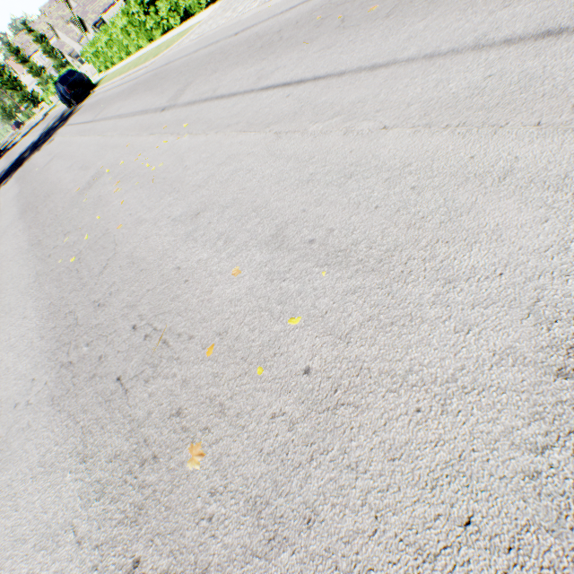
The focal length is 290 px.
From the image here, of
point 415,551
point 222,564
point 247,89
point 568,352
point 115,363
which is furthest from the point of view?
point 247,89

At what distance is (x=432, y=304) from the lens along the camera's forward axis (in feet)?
4.60

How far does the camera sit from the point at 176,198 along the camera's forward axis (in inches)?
139

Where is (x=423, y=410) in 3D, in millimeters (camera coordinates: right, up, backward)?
(570, -514, -1196)

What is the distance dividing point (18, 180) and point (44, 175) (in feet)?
17.6

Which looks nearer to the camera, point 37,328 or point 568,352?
point 568,352

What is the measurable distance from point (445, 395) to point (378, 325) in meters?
0.43

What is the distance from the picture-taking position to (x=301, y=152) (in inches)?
106

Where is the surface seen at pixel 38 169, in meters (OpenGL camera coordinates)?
(-10.49, 4.97, -12.10)

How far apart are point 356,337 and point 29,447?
277cm

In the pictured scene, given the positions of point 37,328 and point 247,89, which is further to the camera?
point 247,89

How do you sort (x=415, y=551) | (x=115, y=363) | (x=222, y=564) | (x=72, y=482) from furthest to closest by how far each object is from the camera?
(x=115, y=363) > (x=72, y=482) > (x=222, y=564) > (x=415, y=551)

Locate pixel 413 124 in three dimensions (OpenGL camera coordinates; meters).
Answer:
(0.95, 1.23, -2.16)

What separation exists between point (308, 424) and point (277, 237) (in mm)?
1346

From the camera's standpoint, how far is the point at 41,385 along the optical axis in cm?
273

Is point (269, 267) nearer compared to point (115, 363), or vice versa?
point (269, 267)

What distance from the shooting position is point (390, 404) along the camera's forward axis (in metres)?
1.26

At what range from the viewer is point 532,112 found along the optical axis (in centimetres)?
171

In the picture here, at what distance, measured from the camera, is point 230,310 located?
6.66 ft

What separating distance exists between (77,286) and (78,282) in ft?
0.29

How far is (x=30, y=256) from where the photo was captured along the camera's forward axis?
5.34 meters

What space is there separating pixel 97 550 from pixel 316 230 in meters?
2.26

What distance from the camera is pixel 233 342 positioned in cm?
187
